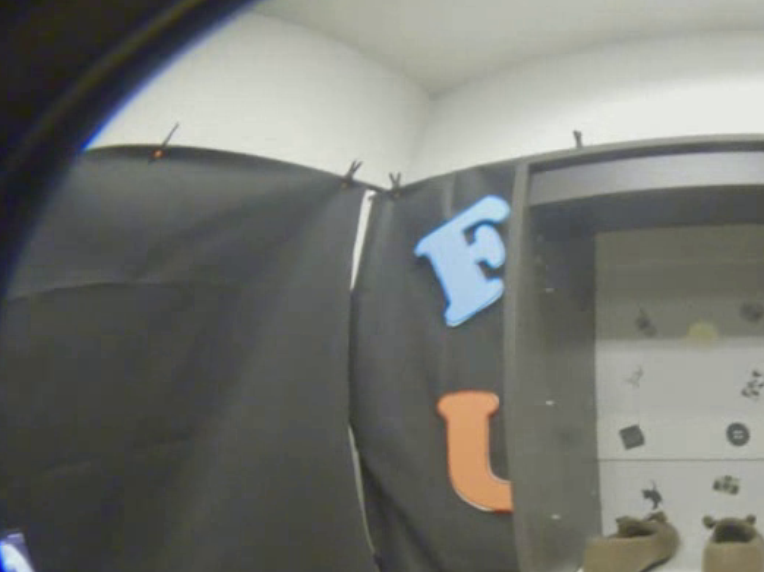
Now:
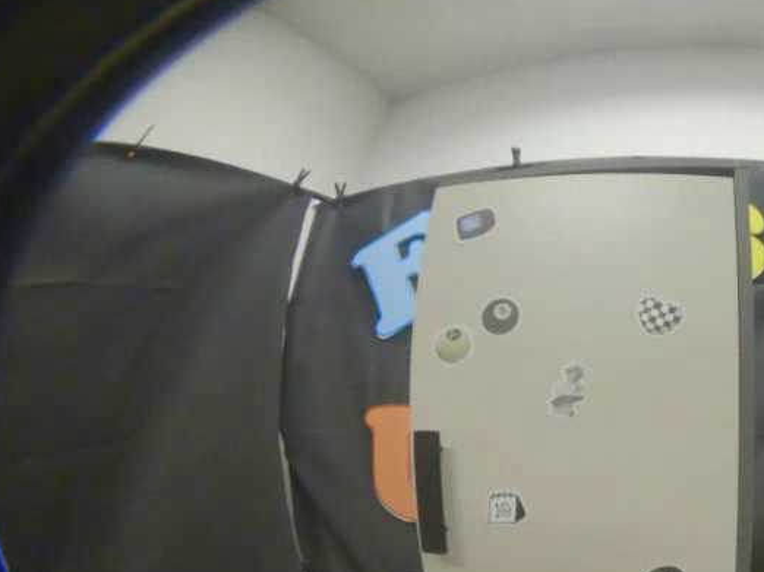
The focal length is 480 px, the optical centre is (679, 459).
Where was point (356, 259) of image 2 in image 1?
[419, 248]
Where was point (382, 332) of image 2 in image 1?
[452, 320]
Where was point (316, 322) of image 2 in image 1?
[383, 313]
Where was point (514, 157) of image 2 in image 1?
[576, 140]
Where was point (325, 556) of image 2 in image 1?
[400, 548]
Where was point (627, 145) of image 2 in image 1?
[690, 124]
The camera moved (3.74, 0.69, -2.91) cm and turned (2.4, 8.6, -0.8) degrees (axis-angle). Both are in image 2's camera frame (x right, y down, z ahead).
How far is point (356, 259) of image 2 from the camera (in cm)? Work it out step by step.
In image 1: (419, 248)
Lens distortion: too large to triangulate
Estimated depth ≈ 99.2 cm
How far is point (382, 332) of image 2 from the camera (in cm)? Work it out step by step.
In image 1: (452, 320)
Lens distortion: too large to triangulate
Estimated depth ≈ 100.2 cm
